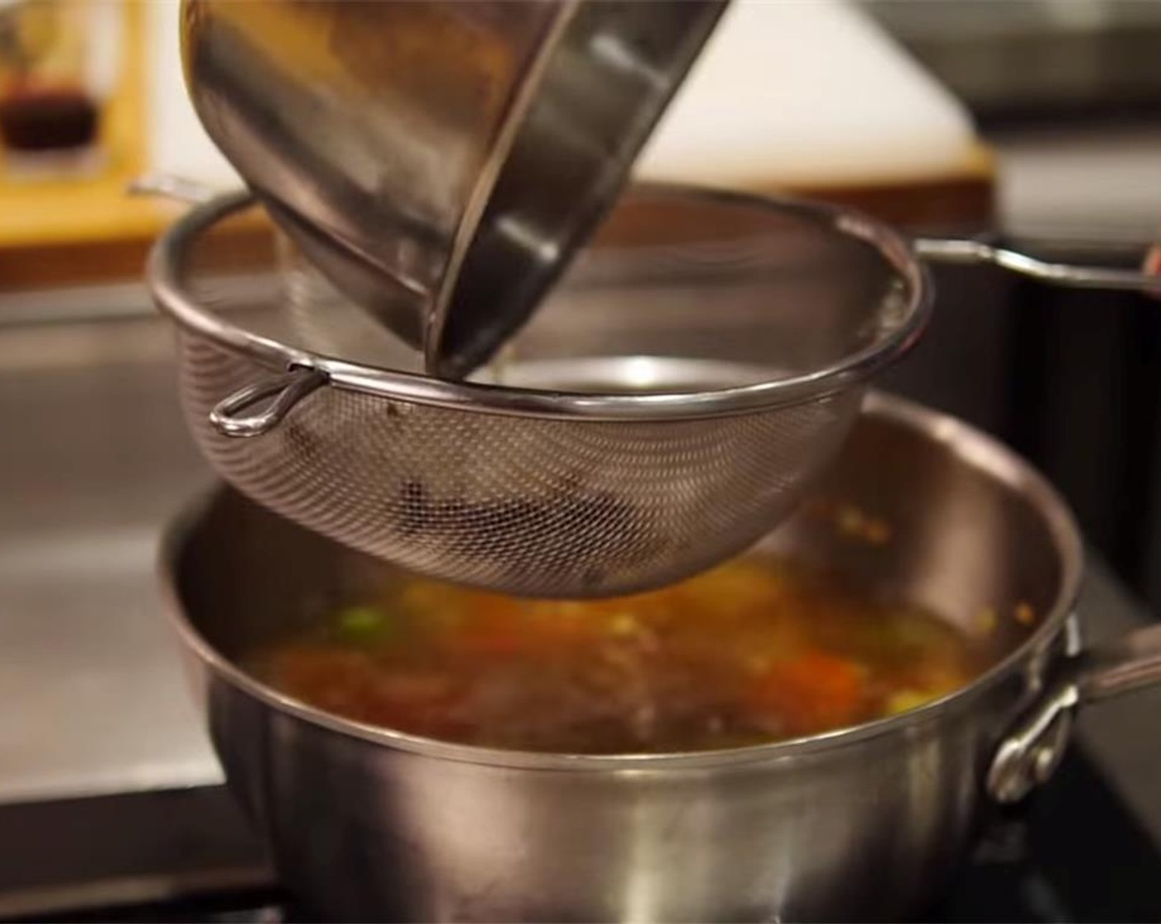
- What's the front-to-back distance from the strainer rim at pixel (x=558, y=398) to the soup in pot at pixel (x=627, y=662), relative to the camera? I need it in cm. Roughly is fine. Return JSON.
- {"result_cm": 16}
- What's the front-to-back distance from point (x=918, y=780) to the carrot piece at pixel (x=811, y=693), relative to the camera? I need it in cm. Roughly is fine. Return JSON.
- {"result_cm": 13}
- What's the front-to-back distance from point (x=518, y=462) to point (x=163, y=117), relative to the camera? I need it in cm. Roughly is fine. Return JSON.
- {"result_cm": 37}
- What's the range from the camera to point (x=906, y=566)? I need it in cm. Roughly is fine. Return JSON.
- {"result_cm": 81}
